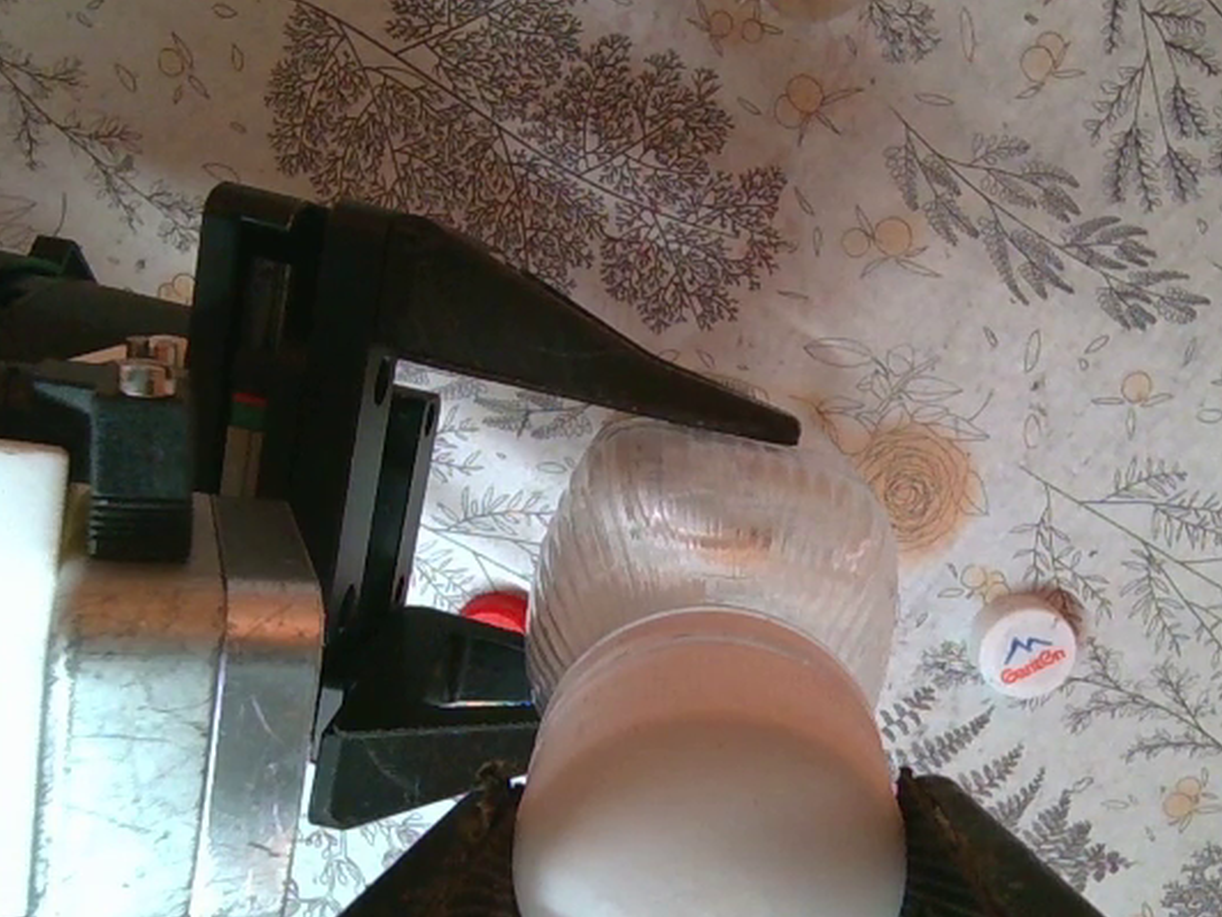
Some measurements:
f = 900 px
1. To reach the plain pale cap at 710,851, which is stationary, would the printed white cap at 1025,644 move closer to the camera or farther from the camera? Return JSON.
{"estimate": "closer"}
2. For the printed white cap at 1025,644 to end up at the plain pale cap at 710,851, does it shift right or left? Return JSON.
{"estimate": "left"}
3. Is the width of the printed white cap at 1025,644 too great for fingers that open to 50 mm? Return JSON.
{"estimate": false}
